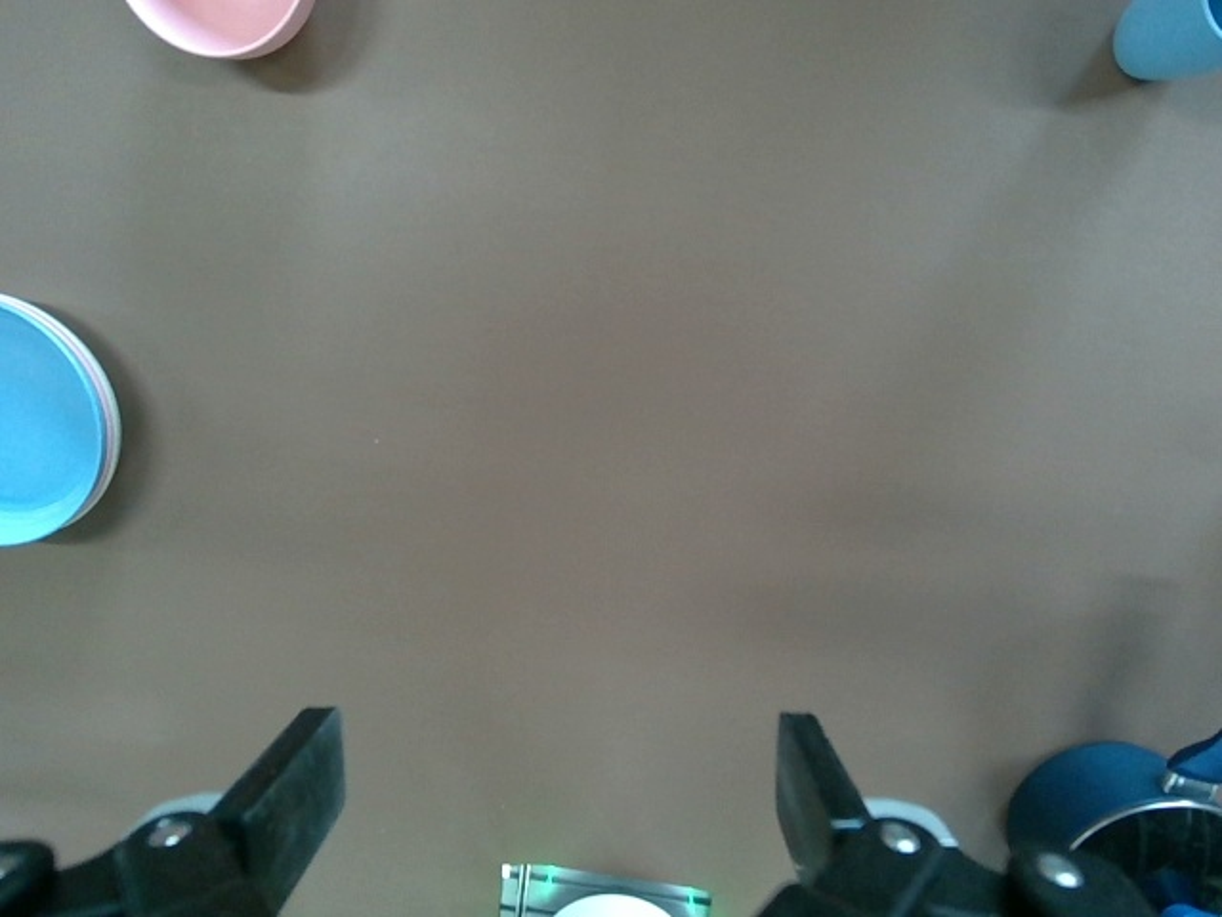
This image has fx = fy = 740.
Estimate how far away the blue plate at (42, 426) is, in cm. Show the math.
Physical size ≈ 16.5 cm
Edges: (61, 323), (61, 530)
Apparent size = 530 − 323 = 207 px
Depth = focal length × physical size ÷ apparent size = 740 × 16.5 ÷ 207 = 59.0 cm
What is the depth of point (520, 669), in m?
0.636
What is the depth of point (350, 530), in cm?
61.6
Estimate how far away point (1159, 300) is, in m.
0.534
